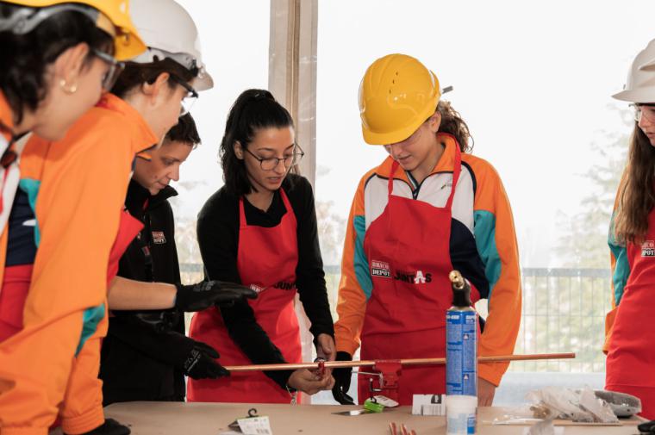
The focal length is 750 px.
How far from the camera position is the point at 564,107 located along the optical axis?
126 inches

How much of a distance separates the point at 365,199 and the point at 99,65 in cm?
131

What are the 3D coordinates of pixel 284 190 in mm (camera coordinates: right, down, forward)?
(-145, -91, 2539)

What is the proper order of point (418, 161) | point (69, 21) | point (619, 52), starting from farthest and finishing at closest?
point (619, 52) > point (418, 161) > point (69, 21)

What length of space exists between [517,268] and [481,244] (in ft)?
0.40

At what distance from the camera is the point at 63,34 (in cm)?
106

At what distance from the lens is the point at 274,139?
7.73ft

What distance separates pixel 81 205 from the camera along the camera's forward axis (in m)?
1.19

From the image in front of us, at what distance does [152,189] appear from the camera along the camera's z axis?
7.11ft

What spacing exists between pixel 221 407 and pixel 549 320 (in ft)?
6.40

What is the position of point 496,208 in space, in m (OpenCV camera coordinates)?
(0.49, -0.02, 2.15)

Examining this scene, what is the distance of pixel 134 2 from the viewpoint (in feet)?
5.61

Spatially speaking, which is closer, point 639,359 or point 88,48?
point 88,48

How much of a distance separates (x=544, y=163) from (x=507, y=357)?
4.90ft

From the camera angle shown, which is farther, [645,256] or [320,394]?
[320,394]

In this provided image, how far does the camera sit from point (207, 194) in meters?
3.27

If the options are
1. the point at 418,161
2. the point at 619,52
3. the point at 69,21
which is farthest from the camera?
the point at 619,52

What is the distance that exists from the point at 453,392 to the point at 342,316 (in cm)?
82

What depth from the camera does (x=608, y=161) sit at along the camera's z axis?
3.22 meters

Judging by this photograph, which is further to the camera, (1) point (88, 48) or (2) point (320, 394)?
(2) point (320, 394)

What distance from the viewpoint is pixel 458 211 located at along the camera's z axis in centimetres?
219

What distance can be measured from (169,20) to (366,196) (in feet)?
2.96

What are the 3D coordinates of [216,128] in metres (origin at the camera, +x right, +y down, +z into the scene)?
(-0.48, -0.39, 3.25)
